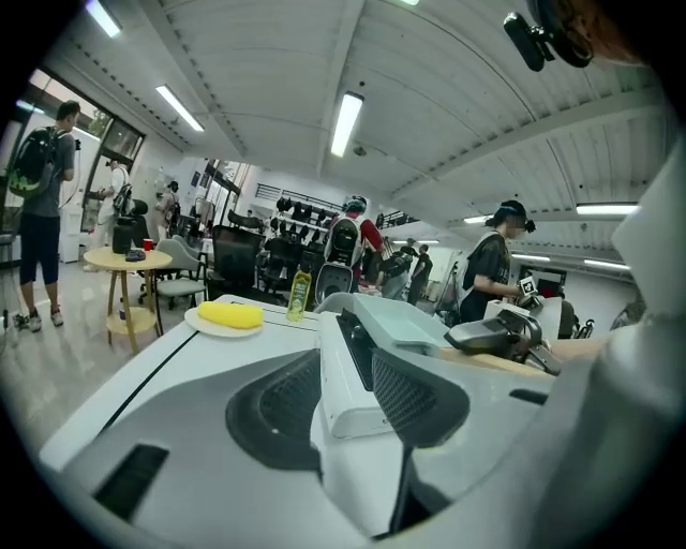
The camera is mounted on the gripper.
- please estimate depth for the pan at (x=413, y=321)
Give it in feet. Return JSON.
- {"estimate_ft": 1}
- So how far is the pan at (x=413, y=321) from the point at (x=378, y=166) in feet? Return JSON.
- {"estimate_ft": 10}
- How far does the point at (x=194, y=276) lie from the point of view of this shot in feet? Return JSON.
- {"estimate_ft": 4}
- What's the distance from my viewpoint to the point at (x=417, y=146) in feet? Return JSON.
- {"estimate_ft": 6}
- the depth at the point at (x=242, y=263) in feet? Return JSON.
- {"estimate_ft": 5}
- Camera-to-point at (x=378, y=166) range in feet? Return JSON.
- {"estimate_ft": 9}
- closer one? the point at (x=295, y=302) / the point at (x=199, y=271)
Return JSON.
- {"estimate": "point at (x=295, y=302)"}
